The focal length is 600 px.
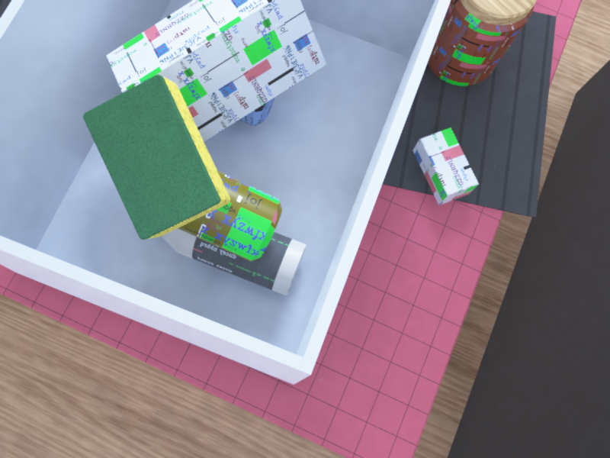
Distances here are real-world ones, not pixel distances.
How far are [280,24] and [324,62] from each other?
7.0cm

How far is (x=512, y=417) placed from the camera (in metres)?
0.995

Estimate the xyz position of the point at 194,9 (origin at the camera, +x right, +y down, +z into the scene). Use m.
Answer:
(-0.099, -0.197, 0.539)

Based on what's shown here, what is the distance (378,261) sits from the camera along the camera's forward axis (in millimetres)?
633

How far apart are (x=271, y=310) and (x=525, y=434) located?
1.776 feet

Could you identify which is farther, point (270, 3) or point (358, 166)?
point (358, 166)

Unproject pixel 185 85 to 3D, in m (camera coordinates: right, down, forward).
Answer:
(-0.106, -0.127, 0.532)

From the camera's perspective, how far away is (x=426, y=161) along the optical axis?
642 millimetres

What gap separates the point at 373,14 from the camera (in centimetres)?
65.2

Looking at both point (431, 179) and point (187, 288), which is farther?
point (431, 179)

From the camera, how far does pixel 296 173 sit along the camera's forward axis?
648 mm

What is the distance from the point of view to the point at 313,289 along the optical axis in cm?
61.4

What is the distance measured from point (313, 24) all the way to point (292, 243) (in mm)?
283

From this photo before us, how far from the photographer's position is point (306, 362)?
1.250 ft

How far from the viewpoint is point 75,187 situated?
24.70 inches

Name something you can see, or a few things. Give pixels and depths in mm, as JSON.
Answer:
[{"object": "box", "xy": [444, 166], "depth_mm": 630}, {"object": "sponge", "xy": [156, 157], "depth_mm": 457}]

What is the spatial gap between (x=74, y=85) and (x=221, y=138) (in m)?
0.161

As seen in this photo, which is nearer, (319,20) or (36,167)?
(36,167)
